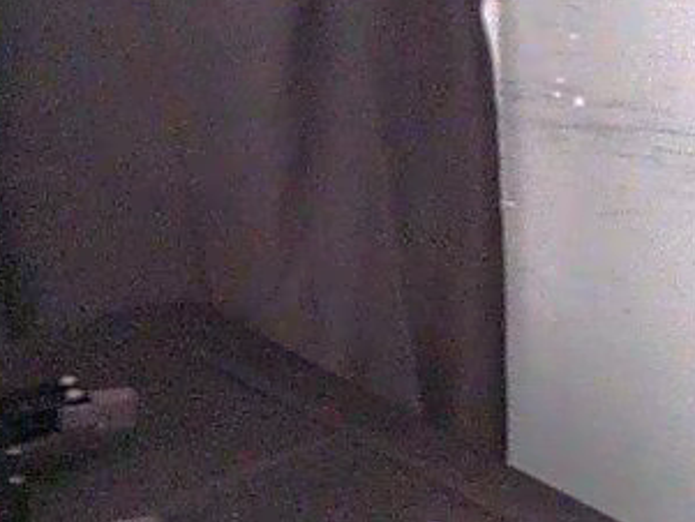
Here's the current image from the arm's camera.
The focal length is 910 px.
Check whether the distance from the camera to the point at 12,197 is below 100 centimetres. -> Yes.
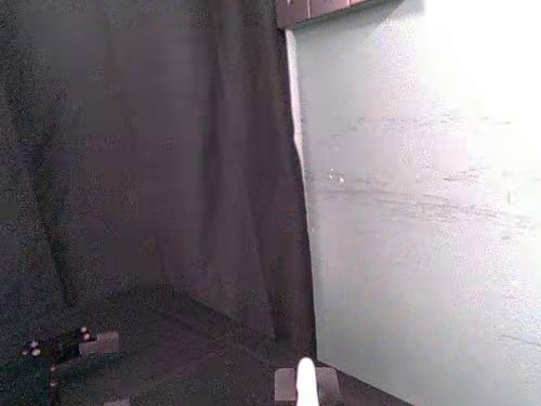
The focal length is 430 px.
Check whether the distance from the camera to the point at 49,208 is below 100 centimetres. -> Yes.
